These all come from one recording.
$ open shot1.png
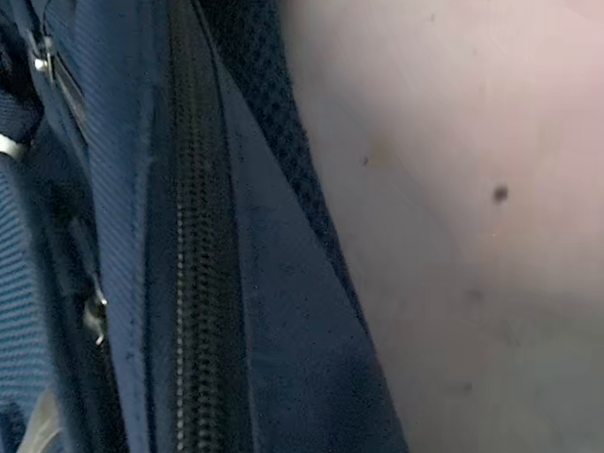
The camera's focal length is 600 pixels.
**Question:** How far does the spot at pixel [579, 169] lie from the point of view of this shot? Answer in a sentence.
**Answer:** Relative to the camera, the spot at pixel [579, 169] sits at a depth of 0.125 metres.

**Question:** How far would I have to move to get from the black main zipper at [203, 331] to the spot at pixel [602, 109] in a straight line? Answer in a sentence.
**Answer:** The real-world distance between the black main zipper at [203, 331] and the spot at pixel [602, 109] is approximately 0.085 metres.

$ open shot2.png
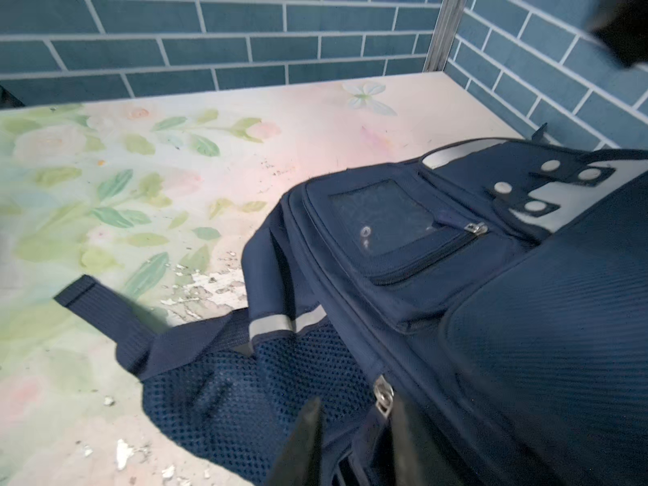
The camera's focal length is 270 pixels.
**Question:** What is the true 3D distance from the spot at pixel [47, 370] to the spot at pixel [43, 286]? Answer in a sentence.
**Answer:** distance from the spot at pixel [47, 370] to the spot at pixel [43, 286] is roughly 0.071 metres

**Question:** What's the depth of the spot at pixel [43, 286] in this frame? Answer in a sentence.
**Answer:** Looking through the camera, the spot at pixel [43, 286] is about 0.249 metres away.

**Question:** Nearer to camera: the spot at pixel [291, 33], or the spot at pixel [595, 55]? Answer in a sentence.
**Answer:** For the spot at pixel [291, 33] versus the spot at pixel [595, 55], closer to the camera is the spot at pixel [595, 55].

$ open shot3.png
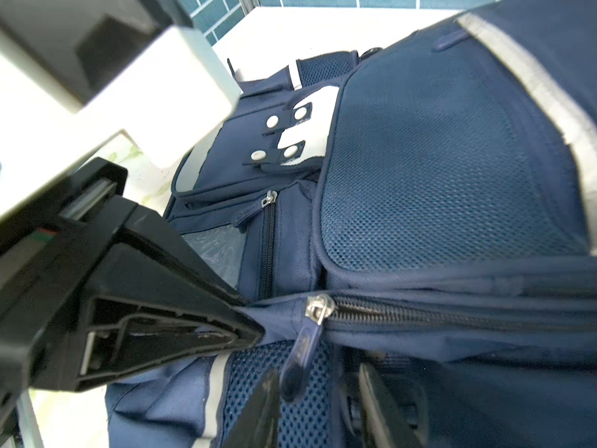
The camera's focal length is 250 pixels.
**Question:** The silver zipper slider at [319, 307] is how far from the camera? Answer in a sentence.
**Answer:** The photo places the silver zipper slider at [319, 307] at a depth of 0.105 metres.

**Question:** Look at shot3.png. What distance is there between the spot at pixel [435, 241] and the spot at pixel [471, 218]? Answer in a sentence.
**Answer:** As the crow flies, the spot at pixel [435, 241] to the spot at pixel [471, 218] is 0.017 metres.

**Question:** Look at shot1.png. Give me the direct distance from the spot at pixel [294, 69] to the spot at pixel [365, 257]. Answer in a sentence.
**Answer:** The 3D distance between the spot at pixel [294, 69] and the spot at pixel [365, 257] comes to 0.056 metres.

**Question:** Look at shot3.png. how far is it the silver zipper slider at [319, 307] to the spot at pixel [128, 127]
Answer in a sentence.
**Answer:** The real-world distance between the silver zipper slider at [319, 307] and the spot at pixel [128, 127] is approximately 0.085 metres.

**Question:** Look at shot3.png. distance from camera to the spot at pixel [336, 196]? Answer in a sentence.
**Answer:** From where the picture was taken, the spot at pixel [336, 196] is about 0.136 metres away.

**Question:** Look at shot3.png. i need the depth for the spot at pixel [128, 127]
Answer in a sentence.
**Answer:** The z-distance from the camera to the spot at pixel [128, 127] is 0.071 metres.

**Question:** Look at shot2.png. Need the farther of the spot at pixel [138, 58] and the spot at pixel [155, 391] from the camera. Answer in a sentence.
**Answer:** Between the spot at pixel [138, 58] and the spot at pixel [155, 391], the one lying at greater depth is the spot at pixel [138, 58].

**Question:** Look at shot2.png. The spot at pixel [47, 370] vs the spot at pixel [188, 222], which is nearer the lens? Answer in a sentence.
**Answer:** Measured from the camera, the closer of the spot at pixel [47, 370] and the spot at pixel [188, 222] is the spot at pixel [47, 370].

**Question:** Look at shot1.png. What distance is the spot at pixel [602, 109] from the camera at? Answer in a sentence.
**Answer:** The scene depth at the spot at pixel [602, 109] is 0.126 metres.

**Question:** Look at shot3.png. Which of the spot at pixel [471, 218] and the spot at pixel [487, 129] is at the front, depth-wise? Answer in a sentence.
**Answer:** Between the spot at pixel [471, 218] and the spot at pixel [487, 129], the lens is nearest to the spot at pixel [471, 218].

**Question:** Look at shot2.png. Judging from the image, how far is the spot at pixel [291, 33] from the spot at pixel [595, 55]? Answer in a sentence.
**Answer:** A straight line from the spot at pixel [291, 33] to the spot at pixel [595, 55] would be 0.462 metres long.

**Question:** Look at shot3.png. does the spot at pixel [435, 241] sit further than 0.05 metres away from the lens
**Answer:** Yes.

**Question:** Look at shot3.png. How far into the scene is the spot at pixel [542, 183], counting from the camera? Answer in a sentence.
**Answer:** The camera sees the spot at pixel [542, 183] at a depth of 0.092 metres.

